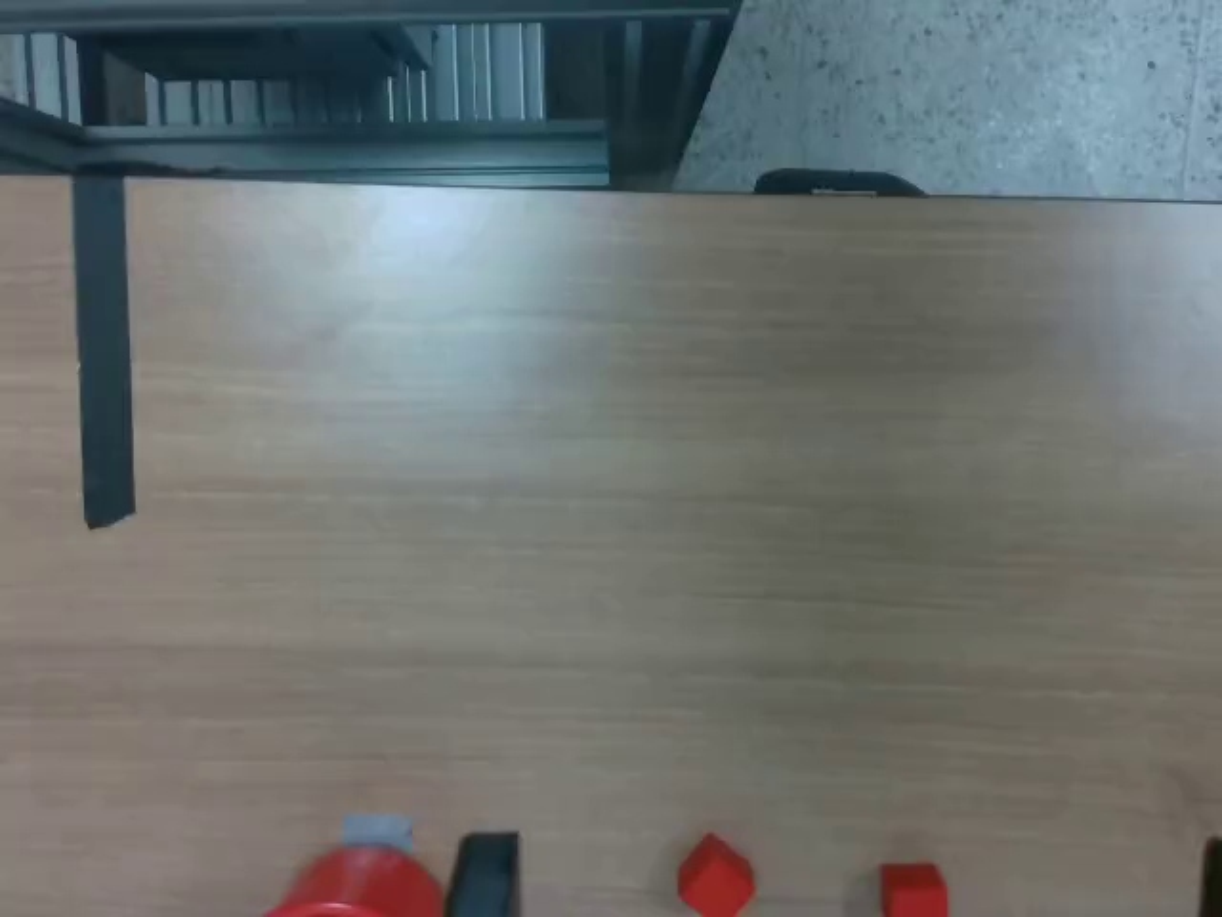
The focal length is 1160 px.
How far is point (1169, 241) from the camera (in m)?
0.519
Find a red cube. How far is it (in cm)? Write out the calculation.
Pixel: (913, 889)
Edge pixels: (883, 890), (946, 890)
Size in pixels = 946 - 883 = 63 px
Real size ≈ 2.7 cm
Depth = focal length * real size / size in pixels = 1160 * 2.7 / 63 = 49.7 cm
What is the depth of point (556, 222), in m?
0.520
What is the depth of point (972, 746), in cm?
54.6
